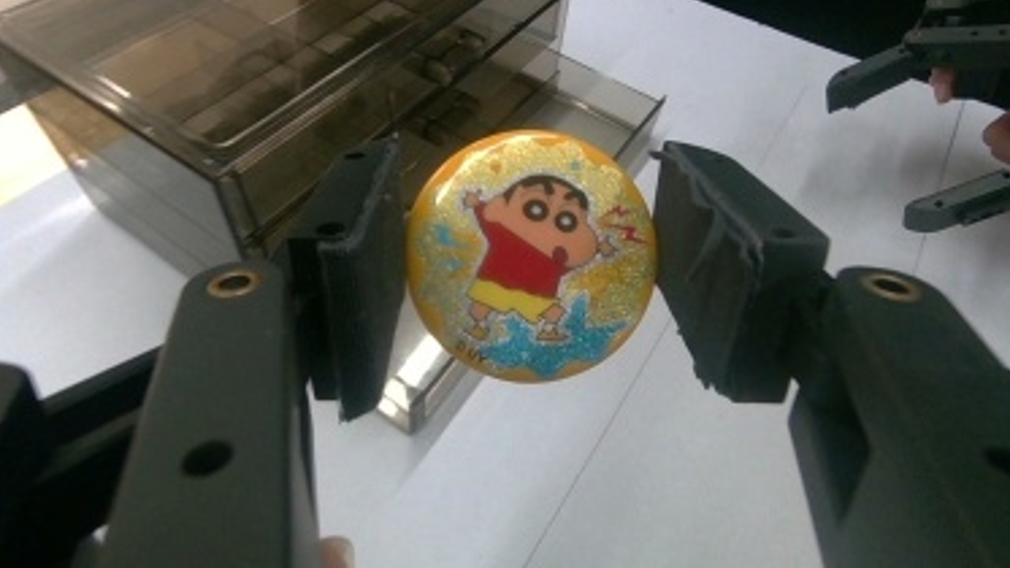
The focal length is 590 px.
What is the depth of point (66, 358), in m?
0.24
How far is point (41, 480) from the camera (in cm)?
6.0
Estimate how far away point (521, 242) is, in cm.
9.4
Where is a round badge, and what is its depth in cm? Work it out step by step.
Position in the image: (532, 244)
Edge pixels: (530, 131), (530, 380)
Size in the image = 380 - 131 = 249 px
Actual size ~ 4.0 cm
Distance = focal length * actual size / size in the image = 590 * 4.0 / 249 = 9.5 cm
